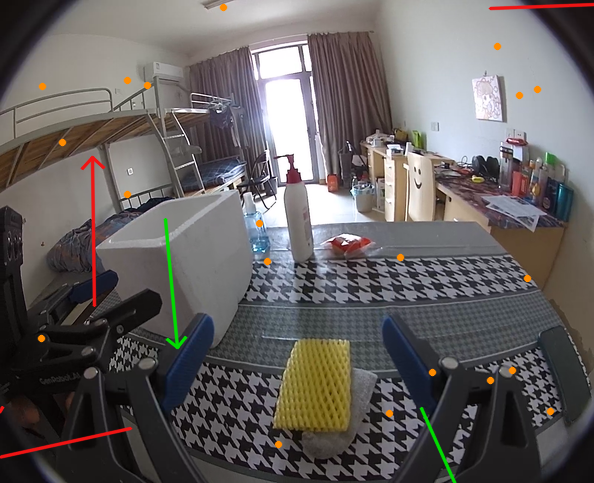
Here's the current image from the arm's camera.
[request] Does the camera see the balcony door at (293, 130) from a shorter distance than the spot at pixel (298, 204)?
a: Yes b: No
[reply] b: No
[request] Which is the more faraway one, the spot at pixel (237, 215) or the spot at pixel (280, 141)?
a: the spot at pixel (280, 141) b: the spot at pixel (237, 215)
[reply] a: the spot at pixel (280, 141)
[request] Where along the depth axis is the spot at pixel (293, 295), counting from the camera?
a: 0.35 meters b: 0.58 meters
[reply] a: 0.35 meters
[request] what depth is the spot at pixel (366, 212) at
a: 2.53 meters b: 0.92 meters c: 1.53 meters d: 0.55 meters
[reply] a: 2.53 meters
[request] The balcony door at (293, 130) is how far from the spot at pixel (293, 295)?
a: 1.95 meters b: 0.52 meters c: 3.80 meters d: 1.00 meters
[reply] c: 3.80 meters
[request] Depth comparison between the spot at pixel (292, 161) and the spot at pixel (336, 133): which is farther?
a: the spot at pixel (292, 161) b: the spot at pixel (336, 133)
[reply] b: the spot at pixel (336, 133)
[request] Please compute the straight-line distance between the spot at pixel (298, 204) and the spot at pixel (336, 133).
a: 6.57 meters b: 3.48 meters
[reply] b: 3.48 meters
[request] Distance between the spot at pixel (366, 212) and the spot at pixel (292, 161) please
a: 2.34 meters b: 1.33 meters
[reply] a: 2.34 meters
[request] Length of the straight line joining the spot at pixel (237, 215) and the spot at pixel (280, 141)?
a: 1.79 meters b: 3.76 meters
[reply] b: 3.76 meters
